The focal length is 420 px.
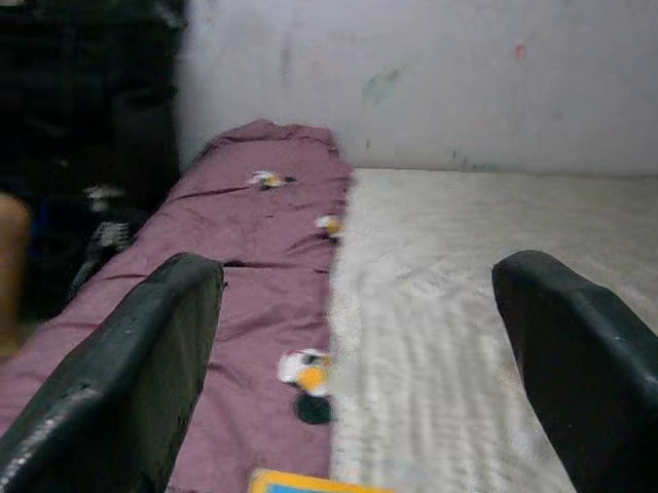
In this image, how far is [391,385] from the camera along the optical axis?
574mm

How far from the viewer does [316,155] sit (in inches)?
49.54

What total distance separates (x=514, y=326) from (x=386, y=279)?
0.716 m

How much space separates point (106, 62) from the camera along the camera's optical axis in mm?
968

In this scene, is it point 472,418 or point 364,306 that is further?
point 364,306

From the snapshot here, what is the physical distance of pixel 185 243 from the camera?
88.1 cm

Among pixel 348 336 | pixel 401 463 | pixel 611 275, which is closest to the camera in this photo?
pixel 401 463

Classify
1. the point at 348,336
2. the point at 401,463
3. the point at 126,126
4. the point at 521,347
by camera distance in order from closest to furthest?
the point at 521,347 → the point at 401,463 → the point at 348,336 → the point at 126,126

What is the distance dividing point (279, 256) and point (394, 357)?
323mm

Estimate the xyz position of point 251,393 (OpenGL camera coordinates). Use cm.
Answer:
(-9.9, -19.2, -53.0)

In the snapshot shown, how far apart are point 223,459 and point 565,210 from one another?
1048 mm

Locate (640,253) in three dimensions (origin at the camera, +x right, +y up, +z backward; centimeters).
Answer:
(67.2, -2.4, -90.8)

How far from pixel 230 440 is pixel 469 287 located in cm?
51.0

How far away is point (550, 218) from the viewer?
1.061 metres

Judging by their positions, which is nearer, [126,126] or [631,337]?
[631,337]

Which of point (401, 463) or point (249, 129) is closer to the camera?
point (401, 463)

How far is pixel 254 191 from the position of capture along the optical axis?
1.106 meters

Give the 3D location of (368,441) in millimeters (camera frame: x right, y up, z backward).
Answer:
(46, -237, -499)

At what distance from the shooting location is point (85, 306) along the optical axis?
70.9cm

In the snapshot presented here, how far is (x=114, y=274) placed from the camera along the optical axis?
79.3 cm

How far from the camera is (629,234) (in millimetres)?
986

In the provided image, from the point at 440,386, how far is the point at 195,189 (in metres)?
0.803

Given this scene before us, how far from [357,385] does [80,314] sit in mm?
468
